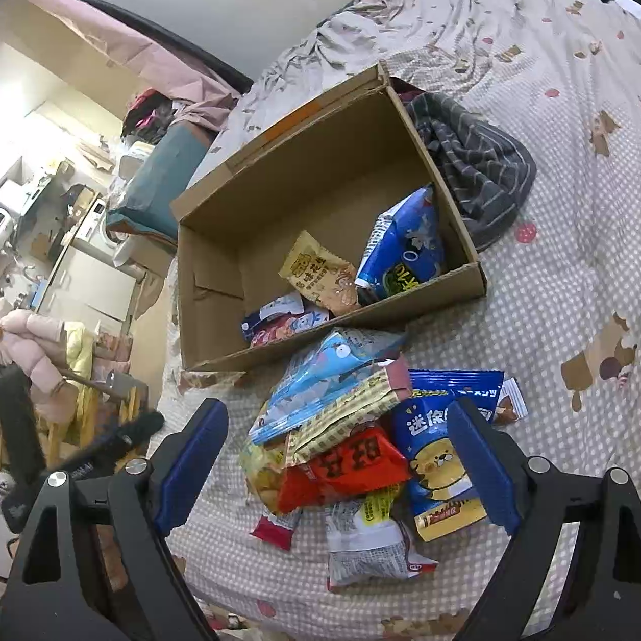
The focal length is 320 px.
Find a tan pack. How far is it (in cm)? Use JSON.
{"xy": [319, 276], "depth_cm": 32.0}
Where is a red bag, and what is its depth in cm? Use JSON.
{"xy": [350, 463], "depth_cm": 16.8}
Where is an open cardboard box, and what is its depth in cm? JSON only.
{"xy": [457, 228], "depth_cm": 18.7}
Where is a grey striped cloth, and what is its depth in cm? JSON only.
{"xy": [477, 156], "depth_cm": 24.6}
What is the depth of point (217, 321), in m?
0.350
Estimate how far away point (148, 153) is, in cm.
70.2
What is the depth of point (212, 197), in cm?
31.3
